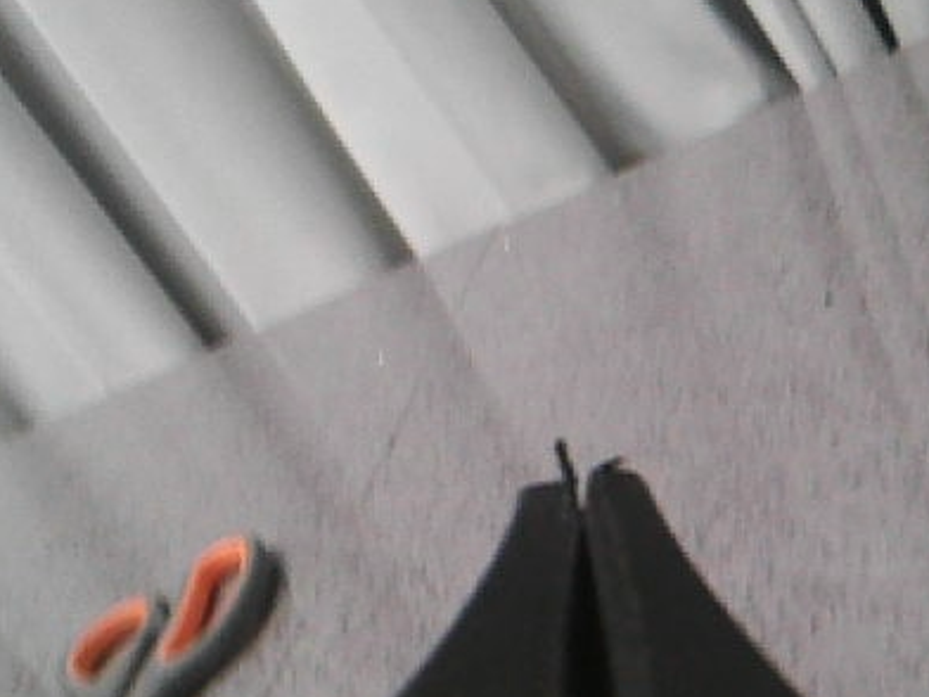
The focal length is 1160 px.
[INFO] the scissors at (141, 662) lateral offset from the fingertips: left by 14 cm
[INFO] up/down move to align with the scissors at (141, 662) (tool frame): down by 18 cm
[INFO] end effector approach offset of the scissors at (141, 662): 21 cm
